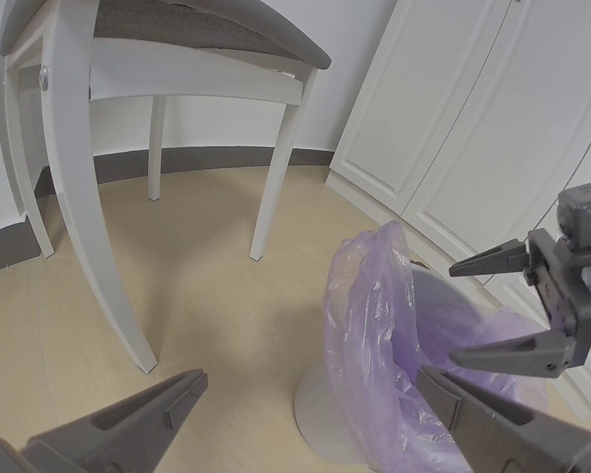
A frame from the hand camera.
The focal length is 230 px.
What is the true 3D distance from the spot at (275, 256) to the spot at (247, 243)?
8.3 centimetres
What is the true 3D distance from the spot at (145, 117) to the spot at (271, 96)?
57.9 centimetres
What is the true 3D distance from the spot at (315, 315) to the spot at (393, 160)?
66.3 centimetres
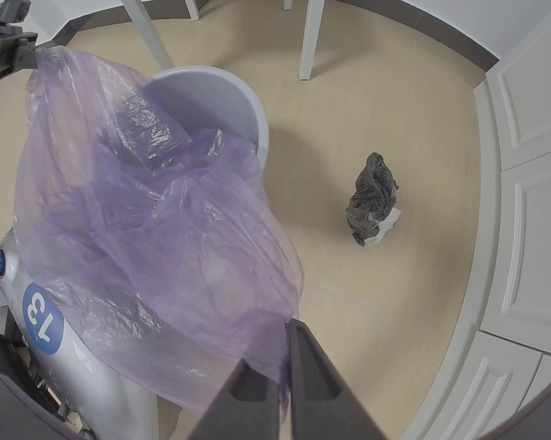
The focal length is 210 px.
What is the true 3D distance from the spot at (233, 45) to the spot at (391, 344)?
91.7 centimetres
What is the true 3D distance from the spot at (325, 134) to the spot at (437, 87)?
46.5 centimetres
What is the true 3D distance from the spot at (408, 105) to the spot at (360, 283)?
50.3 centimetres
